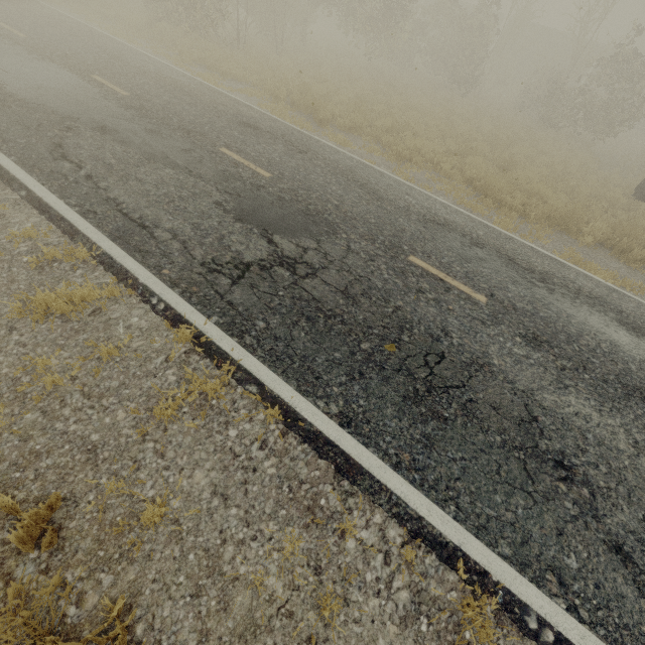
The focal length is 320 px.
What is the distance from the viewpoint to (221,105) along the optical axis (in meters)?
9.61

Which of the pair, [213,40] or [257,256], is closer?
[257,256]

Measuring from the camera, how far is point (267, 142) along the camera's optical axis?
8273mm

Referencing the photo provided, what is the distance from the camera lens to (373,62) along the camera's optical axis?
2356cm

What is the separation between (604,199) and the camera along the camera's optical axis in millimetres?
11688

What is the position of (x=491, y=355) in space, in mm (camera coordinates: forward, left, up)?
(4566, -2390, -464)

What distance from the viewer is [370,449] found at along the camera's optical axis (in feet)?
10.9

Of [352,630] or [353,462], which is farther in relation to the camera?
[353,462]

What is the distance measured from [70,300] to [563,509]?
5956mm

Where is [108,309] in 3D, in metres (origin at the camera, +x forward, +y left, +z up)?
(3.96, 2.63, 0.15)

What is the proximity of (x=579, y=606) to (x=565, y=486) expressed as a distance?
105 cm

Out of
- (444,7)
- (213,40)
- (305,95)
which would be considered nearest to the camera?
(305,95)

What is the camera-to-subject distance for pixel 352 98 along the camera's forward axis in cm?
1439

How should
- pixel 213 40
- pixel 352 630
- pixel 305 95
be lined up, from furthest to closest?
pixel 213 40
pixel 305 95
pixel 352 630

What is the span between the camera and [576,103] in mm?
19859

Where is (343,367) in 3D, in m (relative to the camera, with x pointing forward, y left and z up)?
(3.92, -0.25, -0.55)

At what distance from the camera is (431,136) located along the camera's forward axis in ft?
41.3

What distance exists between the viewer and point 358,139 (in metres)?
11.1

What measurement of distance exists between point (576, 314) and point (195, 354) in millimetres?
6460

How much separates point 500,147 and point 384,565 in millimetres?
16124

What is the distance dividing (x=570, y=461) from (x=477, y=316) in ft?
7.31

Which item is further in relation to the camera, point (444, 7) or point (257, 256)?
point (444, 7)
